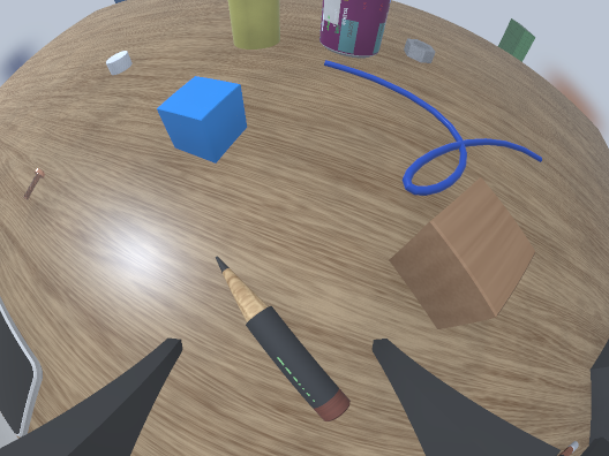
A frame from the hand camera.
Which is nearer in depth, the cube located at (x=465, y=259) or the nut located at (x=419, y=52)?
A. the cube
B. the nut
A. the cube

Looking at this photo, is the marker located at (x=286, y=350) farther from the camera than the bolt located at (x=35, y=182)?
A. Yes
B. No
B. No

If you stretched a string from the can located at (x=356, y=6) straight to the cylinder located at (x=254, y=14), how long would it be?
A. 3 cm
B. 6 cm
C. 2 cm
D. 10 cm
D. 10 cm

Let me check the distance from the nut located at (x=419, y=52) to the cube located at (x=465, y=259).
A. 13 cm
B. 27 cm
C. 6 cm
D. 54 cm
B. 27 cm

What's the range from the camera to the point at (x=258, y=61)?
A. 12 cm
B. 7 cm
C. 21 cm
D. 4 cm
C. 21 cm

What's the distance from my viewpoint to the cylinder located at (x=254, y=14)?
A. 12 cm
B. 18 cm
B. 18 cm

